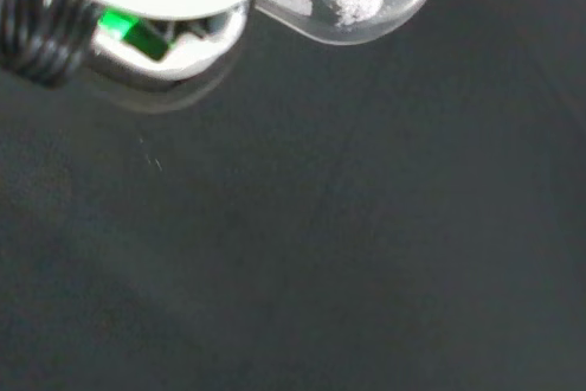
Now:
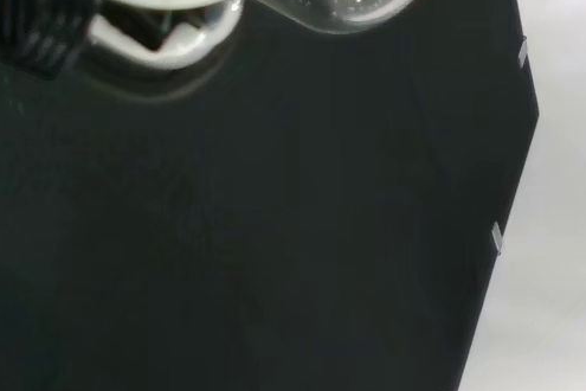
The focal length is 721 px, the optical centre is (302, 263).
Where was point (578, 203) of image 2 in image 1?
out of view
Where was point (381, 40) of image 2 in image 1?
[496, 31]
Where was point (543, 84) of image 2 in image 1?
out of view
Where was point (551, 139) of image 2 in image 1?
out of view
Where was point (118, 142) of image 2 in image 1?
[251, 180]
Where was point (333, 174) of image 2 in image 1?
[470, 174]
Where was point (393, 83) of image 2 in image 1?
[517, 70]
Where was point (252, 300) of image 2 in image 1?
[409, 313]
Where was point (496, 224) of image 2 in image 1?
out of view
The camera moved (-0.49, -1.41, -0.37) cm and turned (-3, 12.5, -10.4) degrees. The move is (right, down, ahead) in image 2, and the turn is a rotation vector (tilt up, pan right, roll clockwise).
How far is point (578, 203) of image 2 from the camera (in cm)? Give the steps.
In image 1: out of view, so can't triangulate
Depth ≈ 93.0 cm
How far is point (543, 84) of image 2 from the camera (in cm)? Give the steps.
In image 1: out of view, so can't triangulate
Depth ≈ 107.7 cm
